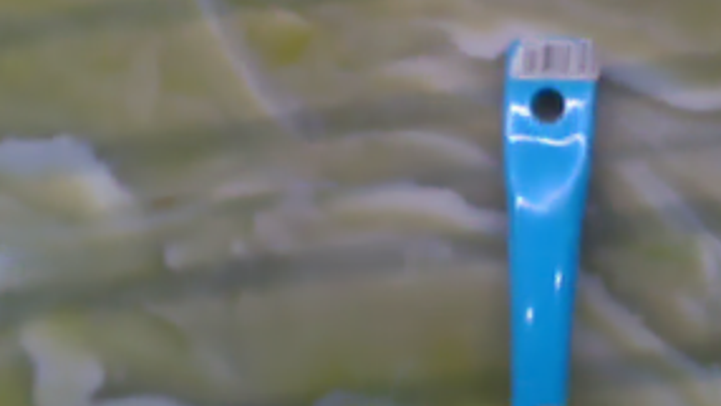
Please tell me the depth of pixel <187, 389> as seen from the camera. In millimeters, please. ~339 mm
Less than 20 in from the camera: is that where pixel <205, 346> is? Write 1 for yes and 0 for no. 1
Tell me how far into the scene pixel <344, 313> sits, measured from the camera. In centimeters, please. ~33.0 cm
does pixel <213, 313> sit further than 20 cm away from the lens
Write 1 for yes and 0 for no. 1
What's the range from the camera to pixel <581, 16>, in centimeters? ~31.3 cm
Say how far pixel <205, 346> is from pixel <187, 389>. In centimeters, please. ~1.3 cm
